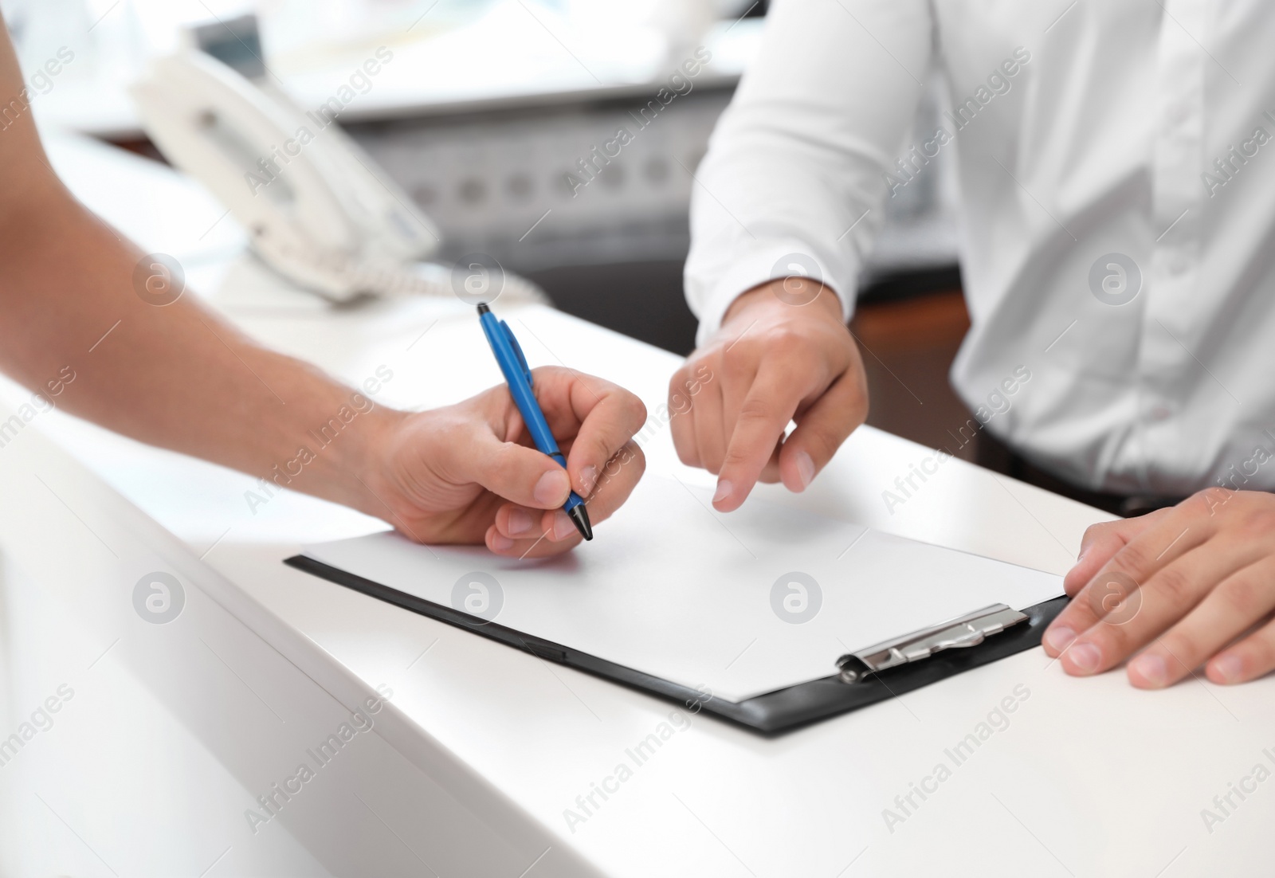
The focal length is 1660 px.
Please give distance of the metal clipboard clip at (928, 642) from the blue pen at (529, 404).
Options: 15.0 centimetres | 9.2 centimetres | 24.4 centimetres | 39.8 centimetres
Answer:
24.4 centimetres
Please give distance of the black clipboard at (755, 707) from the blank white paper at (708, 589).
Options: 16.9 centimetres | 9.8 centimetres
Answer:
9.8 centimetres
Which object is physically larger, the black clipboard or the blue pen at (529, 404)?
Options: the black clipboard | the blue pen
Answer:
the black clipboard
